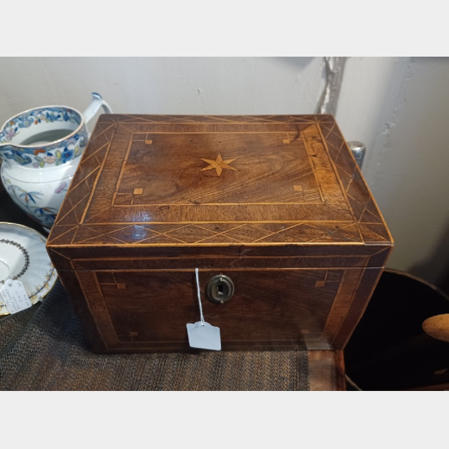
Work out how far the mahogany inlaid work box is from the camera's viewpoint. A rough figure will do.

~512 mm.

For point [119, 125] and the brass keyhole plate, which is farther from the camera?

Point [119, 125].

How far from the camera would you say the white price tag near [203, 328] is? A rough figure will do.

~557 mm.

